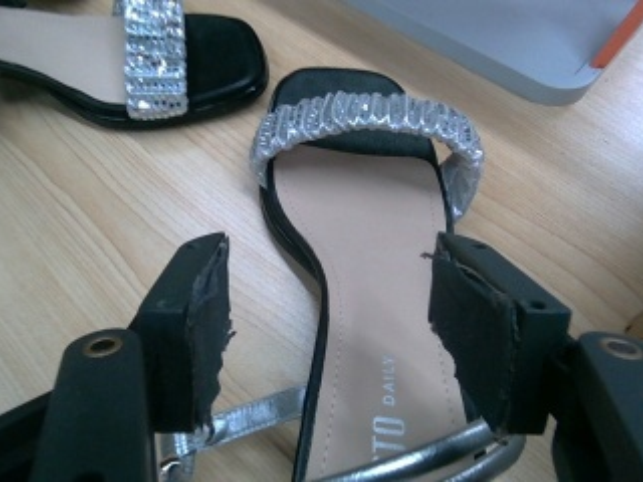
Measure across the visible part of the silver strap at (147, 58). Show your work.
Real size ≈ 3.0 cm
Edges: (126, 60), (186, 57)
Apparent size = √((186 - 126)² + (60 - 57)²) = 60 px
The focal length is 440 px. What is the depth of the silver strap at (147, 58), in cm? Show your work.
Depth = focal length × real size / apparent size = 440 × 3.0 / 60 = 22.0 cm
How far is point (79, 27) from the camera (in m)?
0.256
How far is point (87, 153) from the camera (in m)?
0.235
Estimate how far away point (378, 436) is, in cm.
12.8
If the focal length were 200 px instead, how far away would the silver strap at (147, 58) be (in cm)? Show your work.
Depth = focal length × real size / apparent size = 200 × 3.0 / 60 = 10.0 cm
